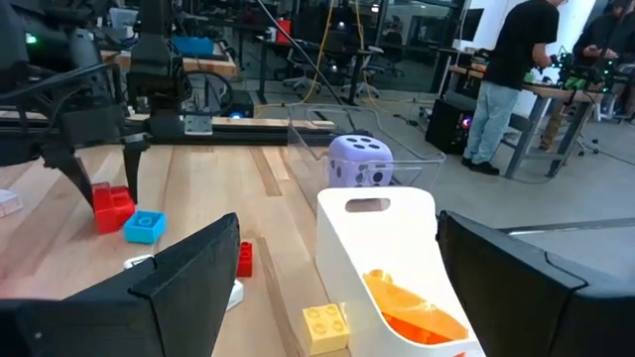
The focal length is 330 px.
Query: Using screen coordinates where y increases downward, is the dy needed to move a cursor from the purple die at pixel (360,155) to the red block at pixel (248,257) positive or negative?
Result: Positive.
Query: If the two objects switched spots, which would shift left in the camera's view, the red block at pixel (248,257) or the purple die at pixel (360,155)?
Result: The purple die.
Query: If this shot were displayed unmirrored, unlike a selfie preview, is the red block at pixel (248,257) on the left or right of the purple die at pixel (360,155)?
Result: Left.
